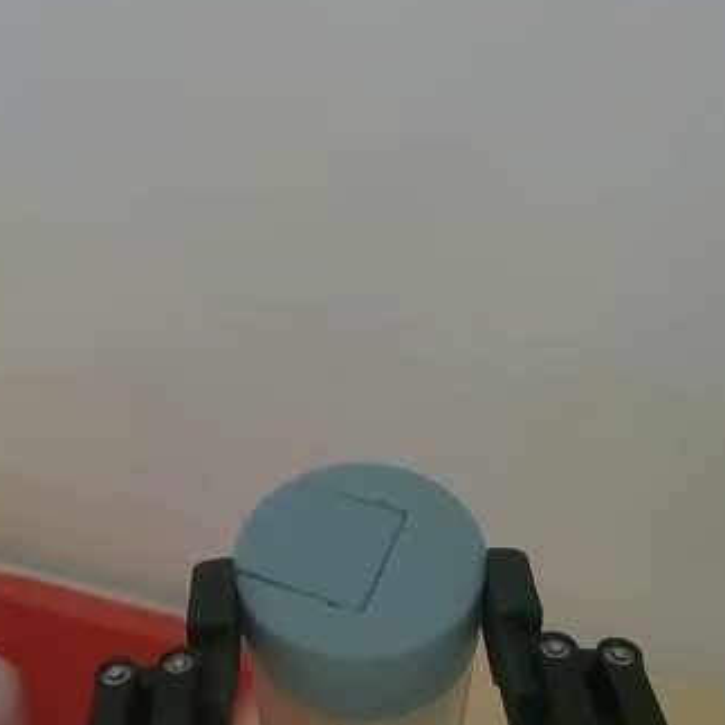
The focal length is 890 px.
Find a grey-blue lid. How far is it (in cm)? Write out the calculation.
Position in the image: (360, 557)
Edge pixels: (359, 465), (359, 719)
Apparent span = 719 - 465 = 254 px
Physical span ≈ 4.9 cm
Depth = focal length * physical span / apparent span = 890 * 4.9 / 254 = 17.2 cm
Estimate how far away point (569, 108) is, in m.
0.306
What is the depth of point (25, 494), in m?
0.489
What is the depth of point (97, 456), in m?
0.461
